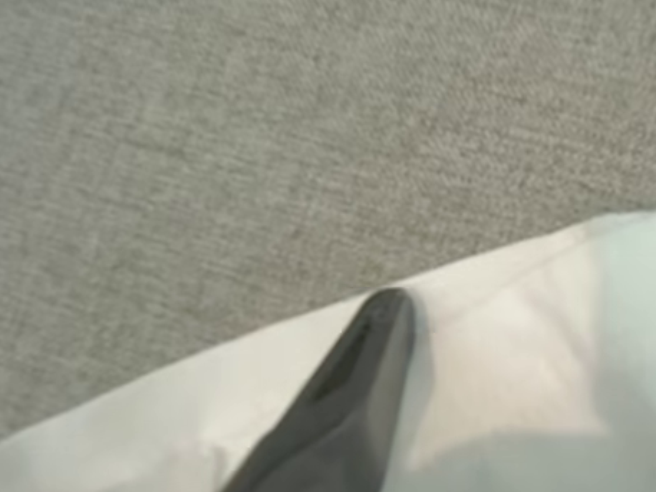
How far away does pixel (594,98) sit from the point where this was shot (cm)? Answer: 10.0 centimetres, roughly.
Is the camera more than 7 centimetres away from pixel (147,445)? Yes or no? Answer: yes
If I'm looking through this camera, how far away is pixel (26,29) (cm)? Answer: Depth: 13.4 centimetres.
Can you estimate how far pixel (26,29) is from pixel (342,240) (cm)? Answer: The distance is about 6.7 centimetres.
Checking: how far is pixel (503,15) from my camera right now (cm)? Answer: The camera is 10.7 centimetres from pixel (503,15).
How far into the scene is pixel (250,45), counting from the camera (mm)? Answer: Maybe 120 millimetres.
